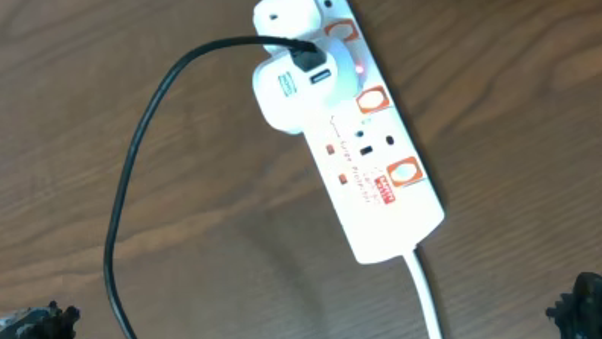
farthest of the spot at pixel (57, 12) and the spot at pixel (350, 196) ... spot at pixel (57, 12)
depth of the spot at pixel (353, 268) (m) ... 0.360
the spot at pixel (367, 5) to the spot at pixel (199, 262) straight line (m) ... 0.238
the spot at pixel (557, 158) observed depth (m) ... 0.337
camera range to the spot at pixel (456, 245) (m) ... 0.346
